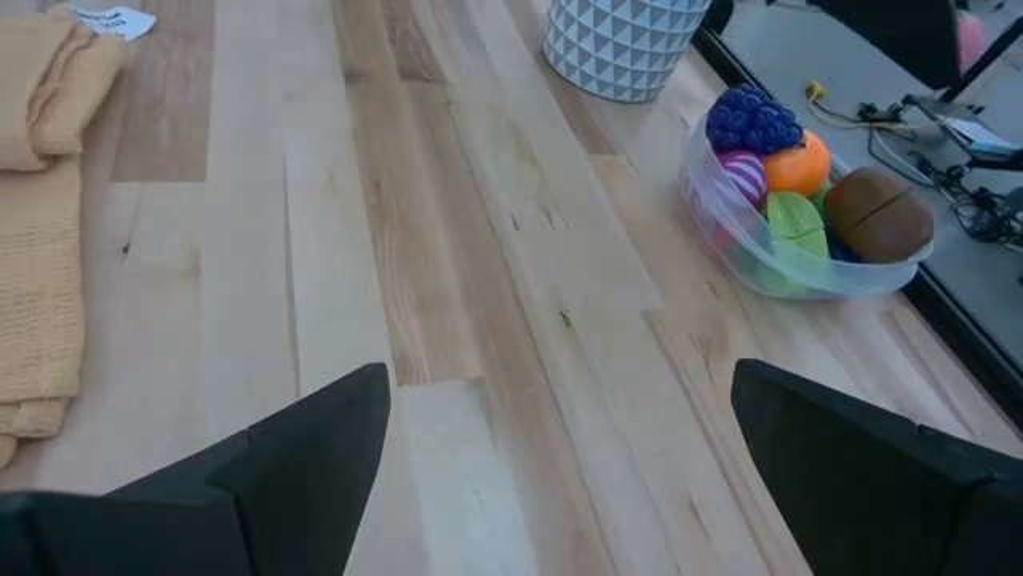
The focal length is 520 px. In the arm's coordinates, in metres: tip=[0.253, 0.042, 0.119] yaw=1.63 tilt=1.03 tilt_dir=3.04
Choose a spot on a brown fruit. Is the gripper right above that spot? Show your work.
Brown fruit: pixel (883, 223)
Spot straight below the gripper: (447, 530)
Offset right in the picture: about 0.254 m
Offset up in the picture: about 0.185 m
Picture right, in the arm's axes = (cos(yaw), sin(yaw)) = (cos(1.63), sin(1.63)) = (-0.059, 0.998)
Picture up, in the arm's axes = (-sin(yaw), cos(yaw)) = (-0.998, -0.059)
Move = offset right * picture right + offset up * picture up = 0.254 * (-0.059, 0.998) + 0.185 * (-0.998, -0.059) = (-0.200, 0.243) m
Goal = tip + move = (0.253, 0.042) + (-0.200, 0.243) = (0.053, 0.285) m
Distance to move = sqrt((-0.200)^2 + 0.243^2) = 0.315 m
Lined up (within 0.02 m)? 0.315 >= 0.02, so no
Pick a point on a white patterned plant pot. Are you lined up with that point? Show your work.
White patterned plant pot: pixel (616, 42)
Spot straight below the gripper: (447, 530)
Offset right in the picture: about 0.102 m
Offset up in the picture: about 0.373 m
Picture right, in the arm's axes = (cos(yaw), sin(yaw)) = (cos(1.63), sin(1.63)) = (-0.059, 0.998)
Picture up, in the arm's axes = (-sin(yaw), cos(yaw)) = (-0.998, -0.059)
Move = offset right * picture right + offset up * picture up = 0.102 * (-0.059, 0.998) + 0.373 * (-0.998, -0.059) = (-0.378, 0.080) m
Goal = tip + move = (0.253, 0.042) + (-0.378, 0.080) = (-0.125, 0.122) m
Distance to move = sqrt((-0.378)^2 + 0.080^2) = 0.386 m
Lined up (within 0.02 m)? 0.386 >= 0.02, so no
